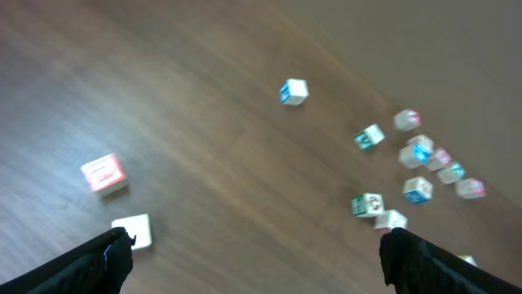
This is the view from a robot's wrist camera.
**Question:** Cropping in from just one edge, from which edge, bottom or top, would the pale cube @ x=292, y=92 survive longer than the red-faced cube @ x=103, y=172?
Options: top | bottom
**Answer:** bottom

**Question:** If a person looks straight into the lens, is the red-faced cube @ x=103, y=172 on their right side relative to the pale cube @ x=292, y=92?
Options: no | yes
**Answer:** yes

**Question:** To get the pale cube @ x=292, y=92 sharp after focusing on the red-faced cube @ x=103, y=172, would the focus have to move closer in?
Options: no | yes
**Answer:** no

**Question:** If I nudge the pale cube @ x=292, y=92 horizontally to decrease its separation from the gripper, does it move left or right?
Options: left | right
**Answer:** left

